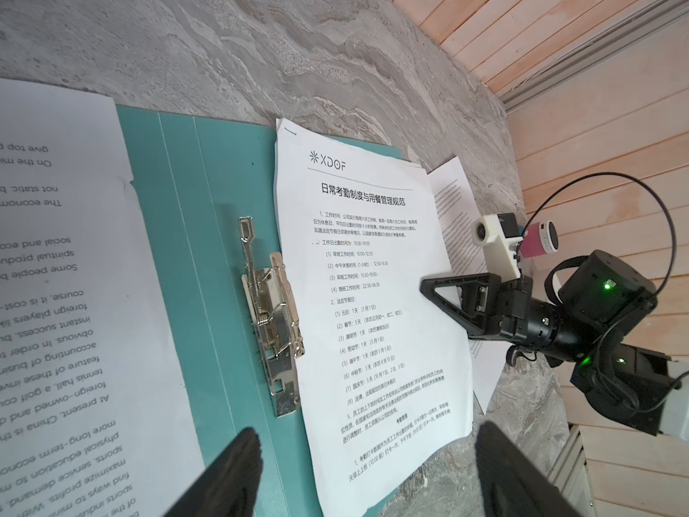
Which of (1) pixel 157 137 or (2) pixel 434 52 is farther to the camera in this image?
(2) pixel 434 52

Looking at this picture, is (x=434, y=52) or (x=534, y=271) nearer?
(x=434, y=52)

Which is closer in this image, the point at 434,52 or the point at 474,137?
the point at 434,52

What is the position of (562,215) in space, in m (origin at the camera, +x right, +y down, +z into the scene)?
(0.504, -0.092, 0.670)

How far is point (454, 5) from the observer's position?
49.5cm

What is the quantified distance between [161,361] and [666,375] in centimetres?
46.7

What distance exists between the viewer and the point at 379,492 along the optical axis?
25.6cm

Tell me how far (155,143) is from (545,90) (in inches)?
32.07

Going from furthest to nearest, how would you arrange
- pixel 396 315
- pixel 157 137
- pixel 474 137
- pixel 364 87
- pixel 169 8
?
pixel 474 137 > pixel 364 87 > pixel 396 315 > pixel 169 8 > pixel 157 137

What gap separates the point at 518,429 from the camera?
0.449 metres

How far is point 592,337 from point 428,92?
14.81 inches

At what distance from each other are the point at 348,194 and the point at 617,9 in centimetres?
67.3

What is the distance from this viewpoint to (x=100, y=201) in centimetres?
17.9

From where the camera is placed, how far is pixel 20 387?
0.146 metres

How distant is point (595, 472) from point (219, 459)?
89.0 cm

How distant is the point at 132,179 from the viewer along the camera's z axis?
0.625ft

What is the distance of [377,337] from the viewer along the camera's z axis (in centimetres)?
28.9

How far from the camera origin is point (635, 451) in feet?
1.869

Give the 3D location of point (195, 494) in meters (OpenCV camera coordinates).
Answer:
(-0.033, 0.049, 0.069)

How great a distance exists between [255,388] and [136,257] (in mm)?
104

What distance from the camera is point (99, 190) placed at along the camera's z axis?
0.589 ft

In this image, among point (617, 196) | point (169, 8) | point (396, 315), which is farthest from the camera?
point (617, 196)

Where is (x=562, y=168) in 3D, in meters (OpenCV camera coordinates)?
(0.502, -0.193, 0.668)
